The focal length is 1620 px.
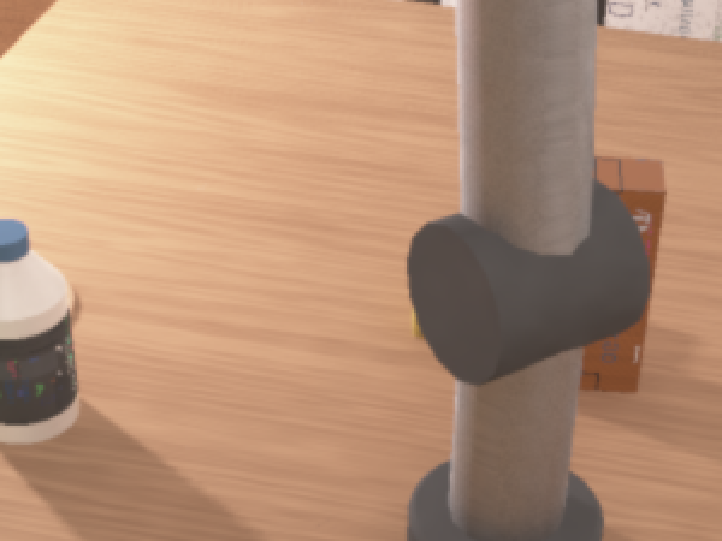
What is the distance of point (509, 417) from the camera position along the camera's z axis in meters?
0.859

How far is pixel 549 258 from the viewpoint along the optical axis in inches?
31.71

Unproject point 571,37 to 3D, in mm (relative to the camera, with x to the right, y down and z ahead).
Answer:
(98, -109, 759)

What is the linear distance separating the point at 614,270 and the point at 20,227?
376mm

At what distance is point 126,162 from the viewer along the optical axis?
133.3 cm

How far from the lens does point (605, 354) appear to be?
1.071 meters

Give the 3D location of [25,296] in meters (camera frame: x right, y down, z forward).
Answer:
(-0.201, 0.016, 0.987)

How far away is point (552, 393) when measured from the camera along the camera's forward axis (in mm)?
853

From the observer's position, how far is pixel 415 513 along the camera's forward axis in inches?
36.79

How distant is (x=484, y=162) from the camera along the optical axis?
791mm

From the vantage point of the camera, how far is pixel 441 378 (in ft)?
3.605

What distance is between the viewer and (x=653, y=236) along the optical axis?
1017 millimetres

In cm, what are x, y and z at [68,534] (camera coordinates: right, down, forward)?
(-17.3, 15.7, 96.7)
